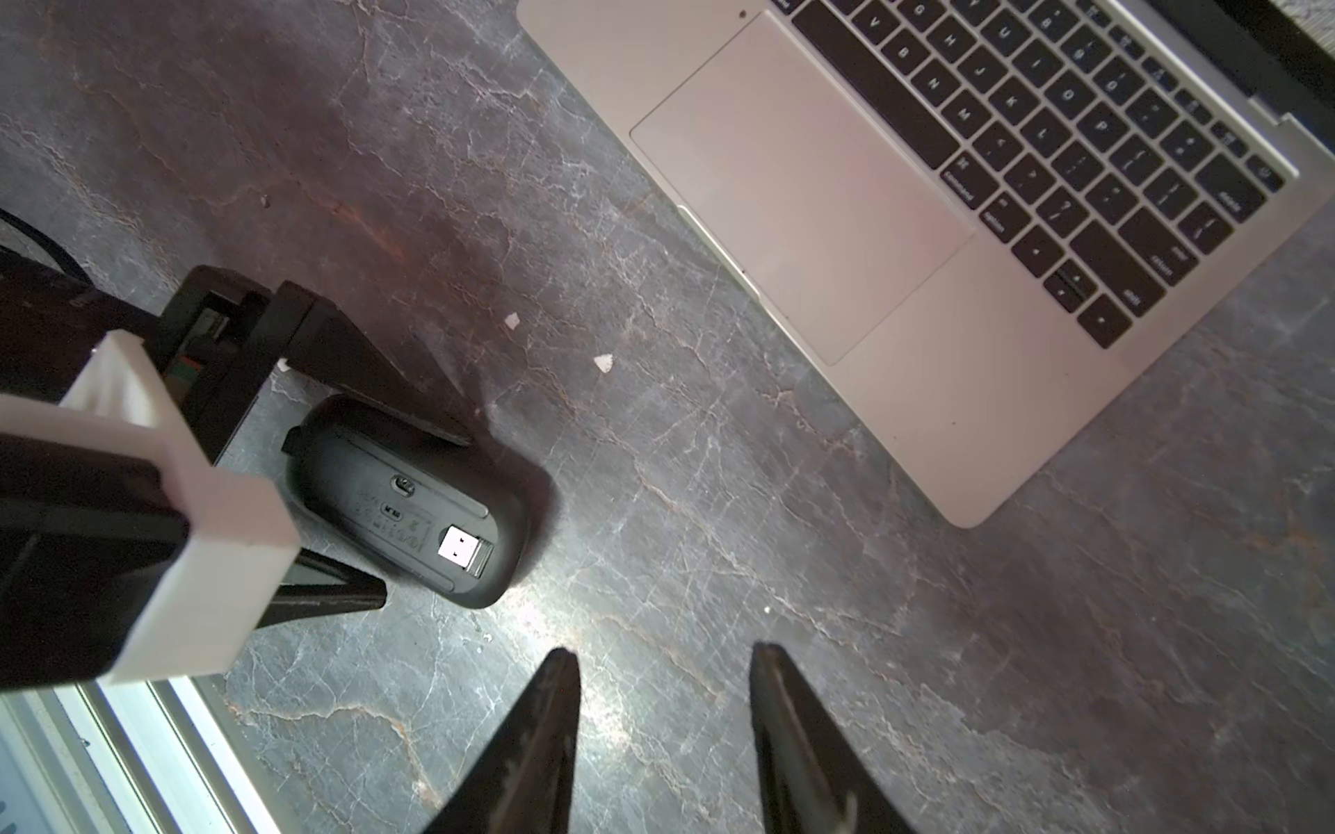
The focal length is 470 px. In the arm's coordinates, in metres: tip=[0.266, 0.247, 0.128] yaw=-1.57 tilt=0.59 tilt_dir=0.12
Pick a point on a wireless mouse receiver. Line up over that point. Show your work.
Wireless mouse receiver: at (463, 550)
Going straight down, the gripper lands at: (682, 563)
Gap right in the image ~ -0.089 m
Gap up in the image ~ 0.008 m
Image right, in the arm's axes = (cos(yaw), sin(yaw)) = (cos(-1.57), sin(-1.57)) = (0.001, -1.000)
Image up, in the arm's axes = (-sin(yaw), cos(yaw)) = (1.000, 0.001)
Move = gap right * image right + gap up * image up = -0.089 * (0.001, -1.000) + 0.008 * (1.000, 0.001) = (0.008, 0.089) m
Target = tip + move = (0.266, 0.247) + (0.008, 0.089) = (0.274, 0.336) m
Length of the move = sqrt(0.008**2 + 0.089**2) = 0.089 m
Lined up before moving (within 0.02 m)? 0.089 >= 0.02, so no
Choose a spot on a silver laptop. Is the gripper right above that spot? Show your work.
Silver laptop: at (939, 181)
Going straight down, the gripper lands at: (682, 563)
Gap right in the image ~ 0.113 m
Gap up in the image ~ 0.158 m
Image right, in the arm's axes = (cos(yaw), sin(yaw)) = (cos(-1.57), sin(-1.57)) = (0.001, -1.000)
Image up, in the arm's axes = (-sin(yaw), cos(yaw)) = (1.000, 0.001)
Move = gap right * image right + gap up * image up = 0.113 * (0.001, -1.000) + 0.158 * (1.000, 0.001) = (0.158, -0.113) m
Target = tip + move = (0.266, 0.247) + (0.158, -0.113) = (0.424, 0.134) m
Length of the move = sqrt(0.158**2 + (-0.113)**2) = 0.194 m
Lined up (within 0.02 m)? 0.194 >= 0.02, so no
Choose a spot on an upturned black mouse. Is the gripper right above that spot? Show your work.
Upturned black mouse: at (404, 497)
Going straight down, the gripper lands at: (682, 563)
Gap right in the image ~ -0.115 m
Gap up in the image ~ 0.027 m
Image right, in the arm's axes = (cos(yaw), sin(yaw)) = (cos(-1.57), sin(-1.57)) = (0.001, -1.000)
Image up, in the arm's axes = (-sin(yaw), cos(yaw)) = (1.000, 0.001)
Move = gap right * image right + gap up * image up = -0.115 * (0.001, -1.000) + 0.027 * (1.000, 0.001) = (0.027, 0.115) m
Target = tip + move = (0.266, 0.247) + (0.027, 0.115) = (0.293, 0.362) m
Length of the move = sqrt(0.027**2 + 0.115**2) = 0.118 m
Lined up (within 0.02 m)? 0.118 >= 0.02, so no
